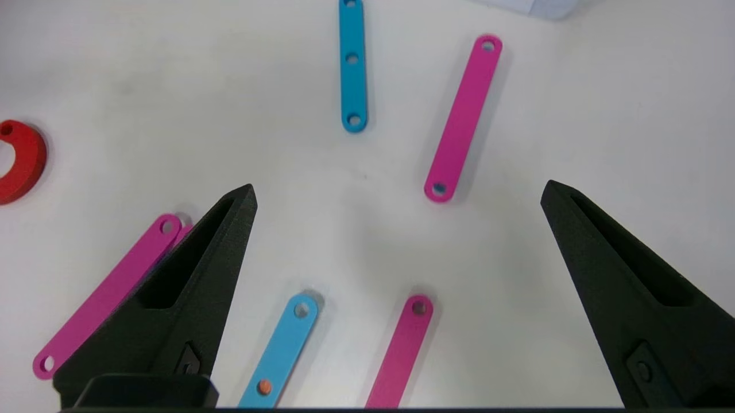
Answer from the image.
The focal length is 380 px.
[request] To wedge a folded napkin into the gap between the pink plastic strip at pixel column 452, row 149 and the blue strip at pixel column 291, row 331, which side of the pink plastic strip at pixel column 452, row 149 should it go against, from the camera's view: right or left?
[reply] left
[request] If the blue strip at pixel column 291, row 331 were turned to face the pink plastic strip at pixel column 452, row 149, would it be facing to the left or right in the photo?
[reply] right
